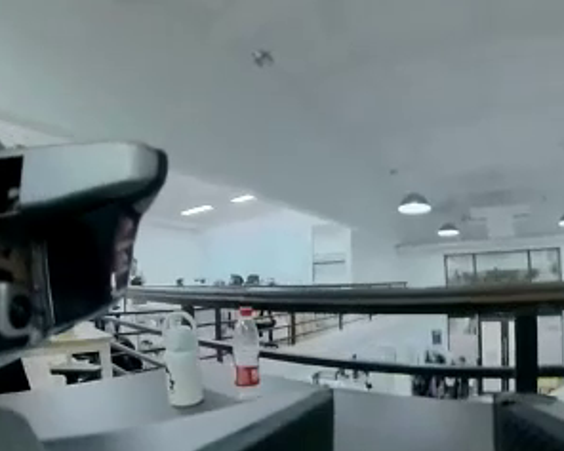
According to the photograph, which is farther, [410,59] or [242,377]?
[410,59]

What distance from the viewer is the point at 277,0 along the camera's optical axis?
2.568 metres

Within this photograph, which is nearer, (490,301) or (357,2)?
(490,301)

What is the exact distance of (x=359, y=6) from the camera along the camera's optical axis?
245.3 cm

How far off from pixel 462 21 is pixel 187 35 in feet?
9.330

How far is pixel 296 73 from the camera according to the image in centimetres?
352.1

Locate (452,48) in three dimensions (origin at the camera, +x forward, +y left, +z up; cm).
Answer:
(259.0, -169.9, 209.1)

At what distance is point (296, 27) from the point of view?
9.370ft

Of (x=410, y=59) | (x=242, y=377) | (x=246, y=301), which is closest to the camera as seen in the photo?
(x=242, y=377)

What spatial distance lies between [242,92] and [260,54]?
4.118 ft

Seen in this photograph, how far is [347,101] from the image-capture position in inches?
153.72

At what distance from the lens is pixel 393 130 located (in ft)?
14.158

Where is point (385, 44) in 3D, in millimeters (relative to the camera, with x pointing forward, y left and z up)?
(2832, -976, 2058)

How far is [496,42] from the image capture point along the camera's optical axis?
2.286 metres

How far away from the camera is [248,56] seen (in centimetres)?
332.9

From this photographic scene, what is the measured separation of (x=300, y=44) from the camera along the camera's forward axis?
3.078 metres

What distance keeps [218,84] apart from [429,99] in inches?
107.53

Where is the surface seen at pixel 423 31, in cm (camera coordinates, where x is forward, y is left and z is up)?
(251.6, -128.9, 213.3)

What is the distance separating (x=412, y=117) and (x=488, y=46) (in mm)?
1620

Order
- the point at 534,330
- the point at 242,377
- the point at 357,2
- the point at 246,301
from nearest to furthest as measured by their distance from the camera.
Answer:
the point at 534,330 → the point at 242,377 → the point at 246,301 → the point at 357,2

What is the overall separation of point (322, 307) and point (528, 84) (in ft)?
13.063

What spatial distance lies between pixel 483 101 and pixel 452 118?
58.5cm

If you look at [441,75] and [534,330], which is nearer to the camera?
[534,330]
